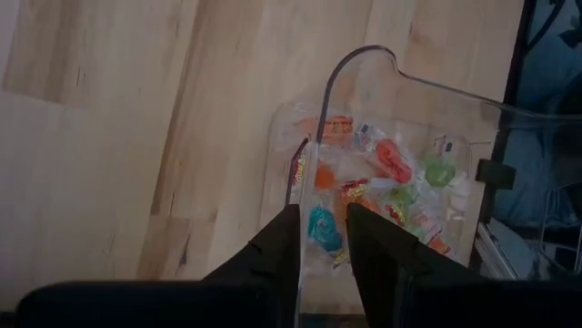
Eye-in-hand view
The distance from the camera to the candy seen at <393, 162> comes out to 27.2cm.
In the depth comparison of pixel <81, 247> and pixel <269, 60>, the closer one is pixel <81, 247>.
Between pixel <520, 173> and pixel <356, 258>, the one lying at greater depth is pixel <520, 173>.
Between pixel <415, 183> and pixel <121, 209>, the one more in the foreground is pixel <121, 209>.
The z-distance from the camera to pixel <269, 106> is 23.0cm.
